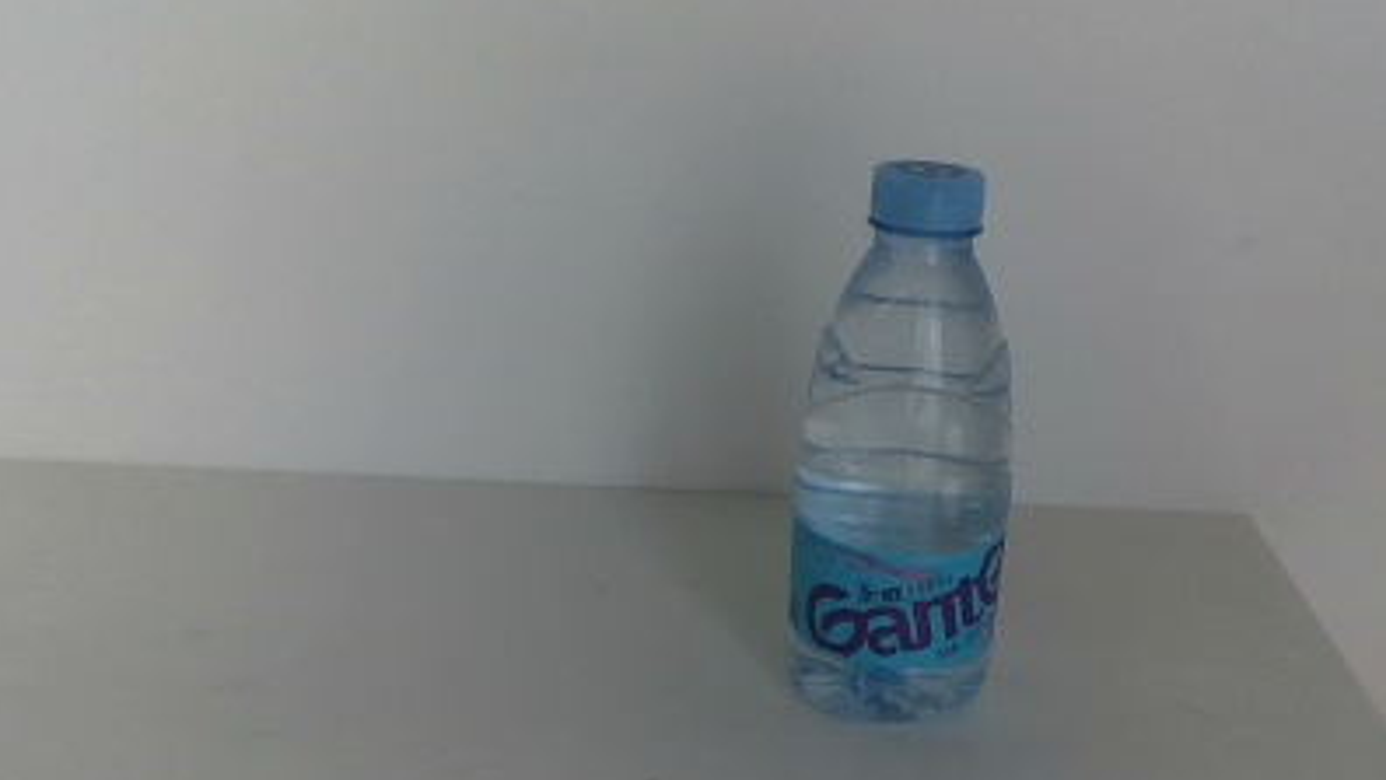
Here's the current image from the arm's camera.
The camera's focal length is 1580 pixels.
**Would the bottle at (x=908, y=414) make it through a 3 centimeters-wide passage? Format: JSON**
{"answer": false}

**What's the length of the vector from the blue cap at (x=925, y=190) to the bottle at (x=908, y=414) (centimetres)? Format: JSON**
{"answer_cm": 6.5}

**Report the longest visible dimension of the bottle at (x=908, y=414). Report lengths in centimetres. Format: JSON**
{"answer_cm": 17.0}

